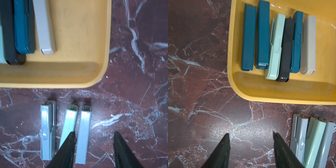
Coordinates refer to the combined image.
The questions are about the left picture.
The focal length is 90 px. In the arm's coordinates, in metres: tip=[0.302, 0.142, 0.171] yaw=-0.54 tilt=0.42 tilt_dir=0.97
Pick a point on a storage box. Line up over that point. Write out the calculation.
Storage box: at (107, 43)
Where the gripper would land: (92, 99)
Gap right in the picture: about 0.026 m
Gap up in the picture: about 0.116 m
Picture right, in the arm's axes = (cos(yaw), sin(yaw)) = (cos(-0.54), sin(-0.54)) = (0.858, -0.514)
Picture up, in the arm's axes = (-sin(yaw), cos(yaw)) = (0.514, 0.858)
Move = gap right * picture right + gap up * picture up = 0.026 * (0.858, -0.514) + 0.116 * (0.514, 0.858) = (0.082, 0.086) m
Target = tip + move = (0.302, 0.142) + (0.082, 0.086) = (0.384, 0.228) m
Distance to move = sqrt(0.082^2 + 0.086^2) = 0.119 m
Lined up before the move (within 0.02 m)? 0.119 >= 0.02, so no
